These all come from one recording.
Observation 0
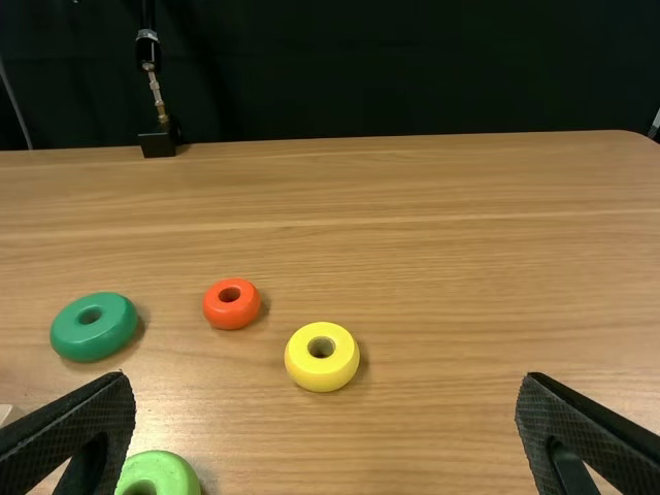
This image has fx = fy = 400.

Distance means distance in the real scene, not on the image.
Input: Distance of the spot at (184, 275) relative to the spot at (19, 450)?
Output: 303 millimetres
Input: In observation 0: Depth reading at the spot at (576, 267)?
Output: 345 millimetres
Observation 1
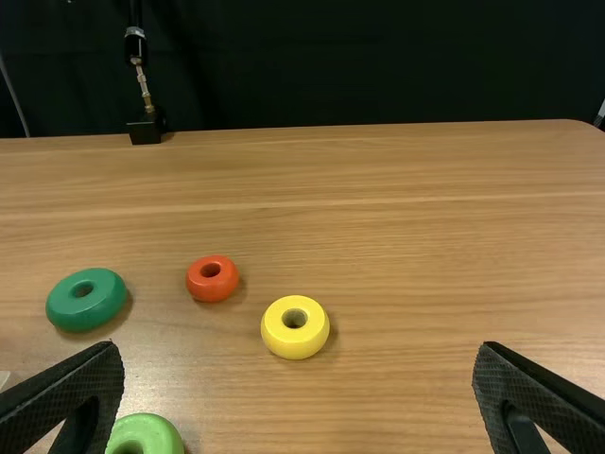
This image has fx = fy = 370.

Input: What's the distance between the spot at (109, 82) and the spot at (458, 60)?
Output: 585 millimetres
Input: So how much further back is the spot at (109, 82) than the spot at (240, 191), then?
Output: 175 millimetres
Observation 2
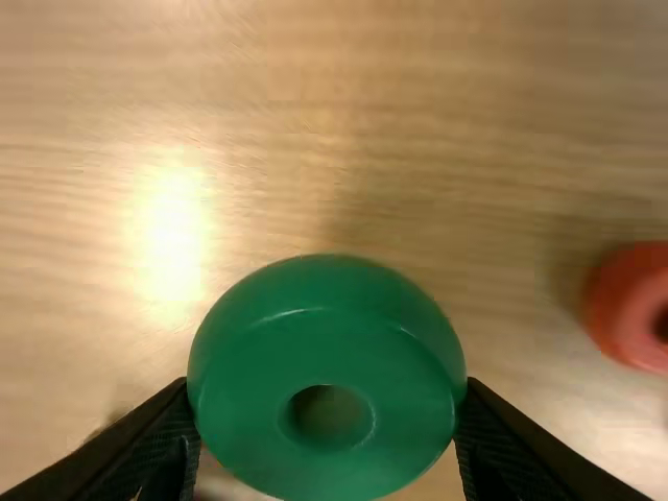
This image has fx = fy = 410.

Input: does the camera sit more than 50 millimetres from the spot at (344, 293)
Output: yes
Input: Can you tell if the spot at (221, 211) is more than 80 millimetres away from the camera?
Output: yes
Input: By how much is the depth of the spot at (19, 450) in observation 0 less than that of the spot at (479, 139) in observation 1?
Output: 475 millimetres
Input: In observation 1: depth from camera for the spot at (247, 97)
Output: 637 millimetres
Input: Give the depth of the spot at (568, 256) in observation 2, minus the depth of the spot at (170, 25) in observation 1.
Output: -436 millimetres
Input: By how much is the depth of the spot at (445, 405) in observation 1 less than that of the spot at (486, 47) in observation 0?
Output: 356 millimetres
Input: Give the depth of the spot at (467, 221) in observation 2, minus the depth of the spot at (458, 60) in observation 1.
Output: -459 millimetres
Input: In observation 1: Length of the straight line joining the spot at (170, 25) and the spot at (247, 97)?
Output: 160 millimetres
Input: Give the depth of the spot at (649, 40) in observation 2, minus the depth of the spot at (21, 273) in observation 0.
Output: -248 millimetres
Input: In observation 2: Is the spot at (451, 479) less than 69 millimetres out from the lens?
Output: no
